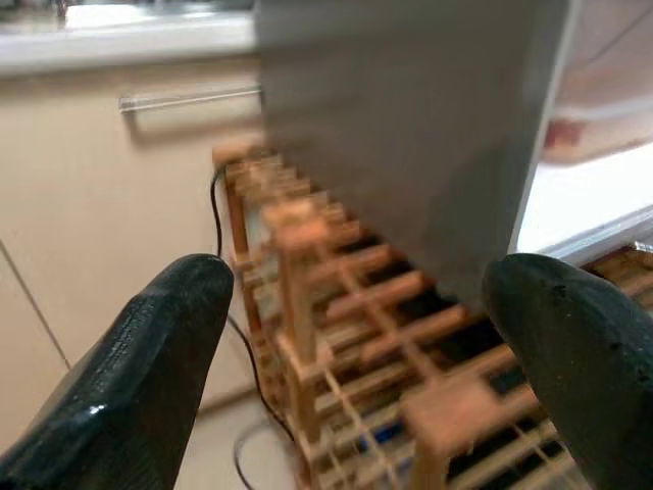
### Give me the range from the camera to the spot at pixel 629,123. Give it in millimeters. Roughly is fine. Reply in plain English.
It's roughly 409 millimeters from the lens.

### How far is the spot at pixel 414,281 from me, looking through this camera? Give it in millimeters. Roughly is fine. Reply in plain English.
The camera is 335 millimeters from the spot at pixel 414,281.

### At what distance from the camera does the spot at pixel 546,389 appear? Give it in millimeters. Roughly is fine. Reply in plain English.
Maybe 83 millimeters.

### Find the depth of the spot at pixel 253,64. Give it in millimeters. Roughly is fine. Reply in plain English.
That's 548 millimeters.

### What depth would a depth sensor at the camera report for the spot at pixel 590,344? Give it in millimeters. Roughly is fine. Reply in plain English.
I'd say 66 millimeters.

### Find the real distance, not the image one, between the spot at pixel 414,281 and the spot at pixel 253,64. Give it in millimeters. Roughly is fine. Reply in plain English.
approx 382 millimeters

